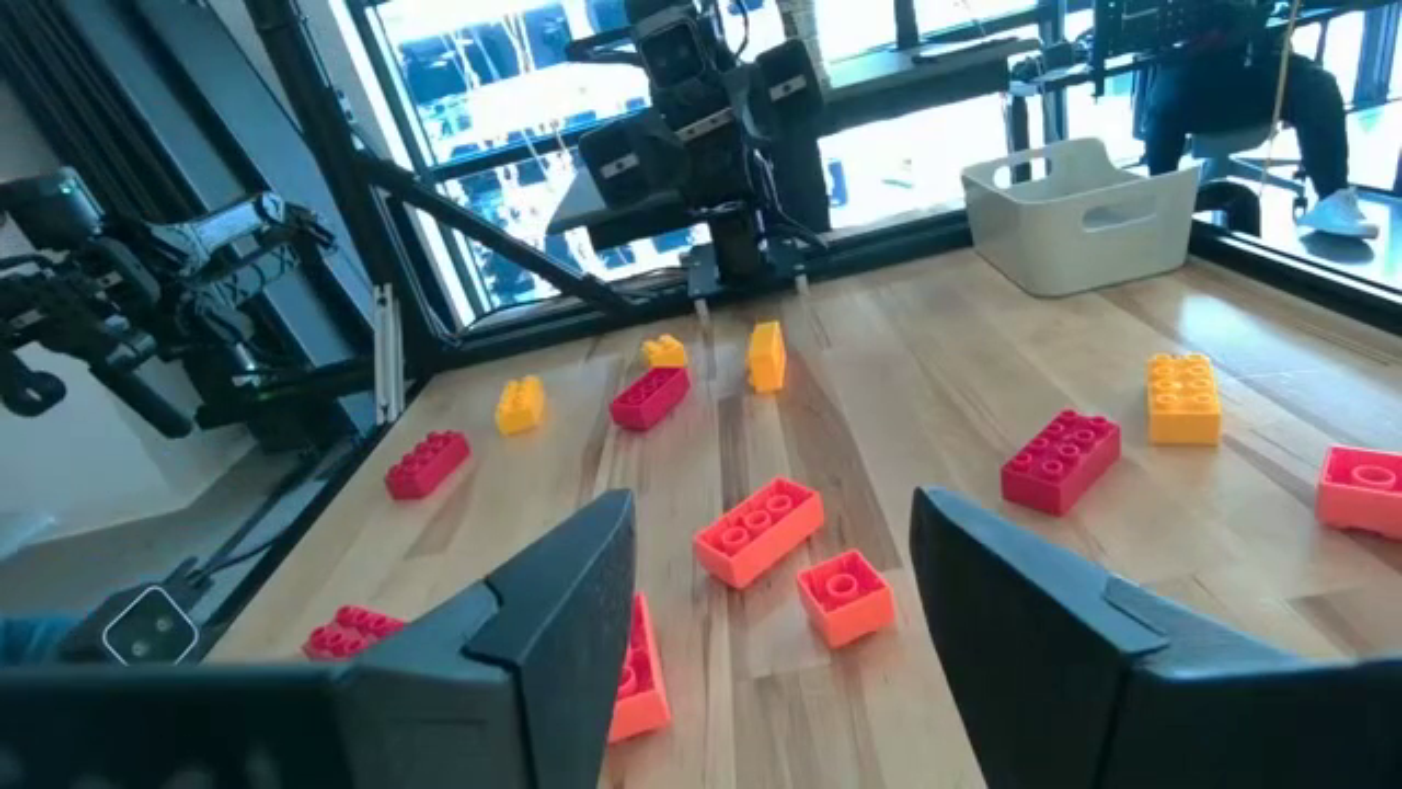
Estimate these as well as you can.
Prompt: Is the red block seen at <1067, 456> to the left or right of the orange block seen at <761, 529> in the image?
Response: Right

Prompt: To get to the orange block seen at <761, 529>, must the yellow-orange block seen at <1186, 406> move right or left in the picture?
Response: Left

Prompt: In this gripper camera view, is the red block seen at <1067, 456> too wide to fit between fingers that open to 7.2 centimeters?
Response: No

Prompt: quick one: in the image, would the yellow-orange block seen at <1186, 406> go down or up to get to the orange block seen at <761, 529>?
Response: Down

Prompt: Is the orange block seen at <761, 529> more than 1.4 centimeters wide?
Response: Yes

